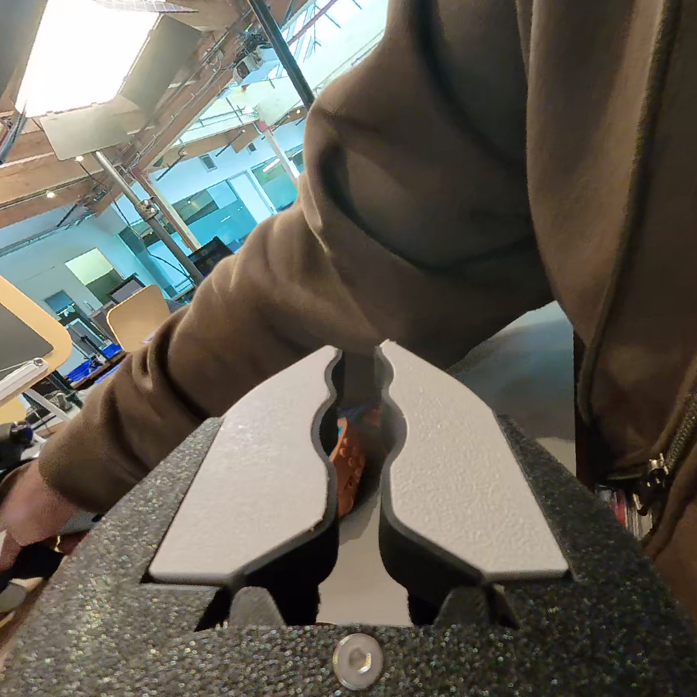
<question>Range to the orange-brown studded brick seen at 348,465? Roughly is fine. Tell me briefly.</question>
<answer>Looking through the camera, the orange-brown studded brick seen at 348,465 is about 9 inches away.</answer>
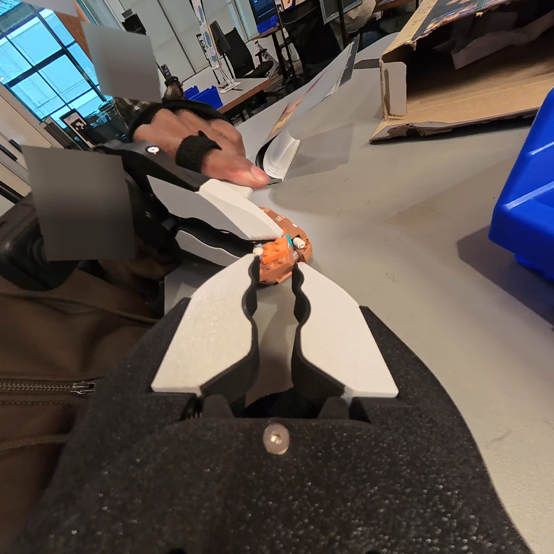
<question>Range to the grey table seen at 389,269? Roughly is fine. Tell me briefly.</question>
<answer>Looking through the camera, the grey table seen at 389,269 is about 8 inches away.</answer>
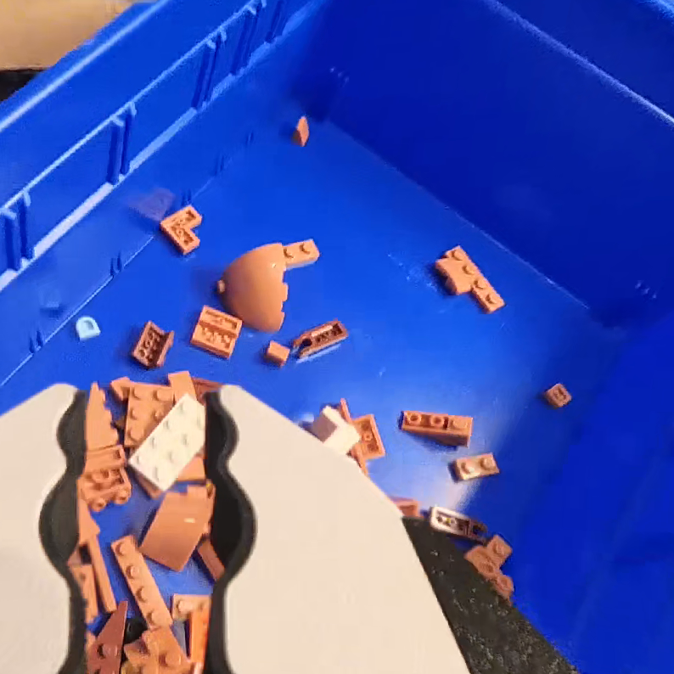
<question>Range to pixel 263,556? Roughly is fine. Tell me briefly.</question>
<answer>Looking through the camera, pixel 263,556 is about 3 inches away.</answer>
